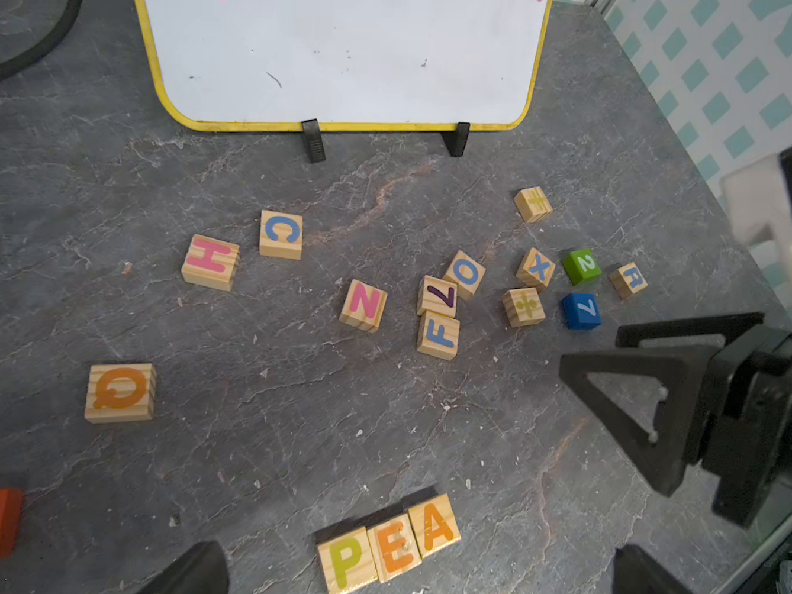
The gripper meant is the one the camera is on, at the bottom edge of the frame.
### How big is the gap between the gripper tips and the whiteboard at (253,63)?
The gap is 33.1cm.

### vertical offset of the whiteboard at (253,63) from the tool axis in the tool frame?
Go 12.7cm up.

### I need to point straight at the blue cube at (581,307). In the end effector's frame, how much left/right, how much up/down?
Move 16.0cm right and 5.6cm down.

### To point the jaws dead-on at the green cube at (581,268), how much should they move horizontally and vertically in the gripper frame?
Shift 16.8cm right and 3.0cm down.

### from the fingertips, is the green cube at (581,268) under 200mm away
no

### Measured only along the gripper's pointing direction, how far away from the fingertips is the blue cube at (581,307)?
That'd be 29.1cm.

